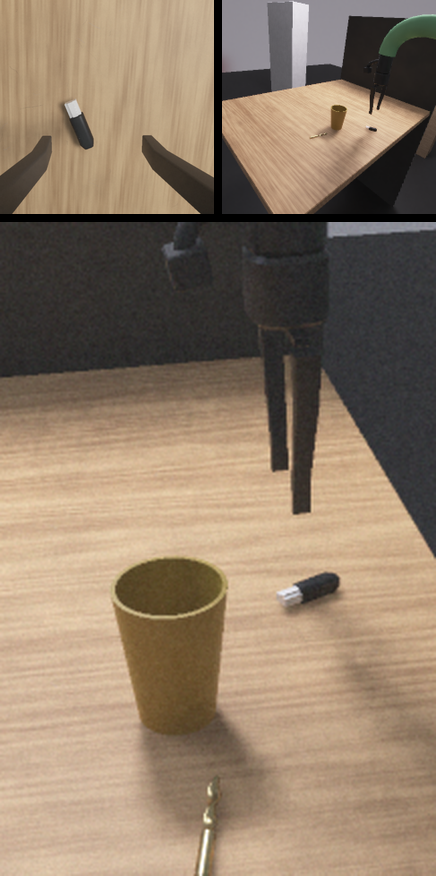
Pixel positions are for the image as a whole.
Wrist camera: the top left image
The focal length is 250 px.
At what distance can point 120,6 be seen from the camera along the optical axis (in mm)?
231

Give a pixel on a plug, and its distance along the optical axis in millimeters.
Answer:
(80, 124), 239 millimeters

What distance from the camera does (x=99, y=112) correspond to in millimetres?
253

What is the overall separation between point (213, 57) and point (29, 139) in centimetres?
20.0

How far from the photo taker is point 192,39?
0.246 m

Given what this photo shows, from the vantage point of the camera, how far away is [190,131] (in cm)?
26.8

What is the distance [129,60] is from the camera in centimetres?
24.4

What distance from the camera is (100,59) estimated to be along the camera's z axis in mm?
240

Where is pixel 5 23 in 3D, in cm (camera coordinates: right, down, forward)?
(-9.5, -7.8, 22.3)

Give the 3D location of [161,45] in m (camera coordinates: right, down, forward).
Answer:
(0.052, -0.060, 0.243)

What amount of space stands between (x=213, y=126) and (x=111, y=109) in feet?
0.352

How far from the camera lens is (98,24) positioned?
232 mm

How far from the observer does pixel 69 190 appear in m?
0.270
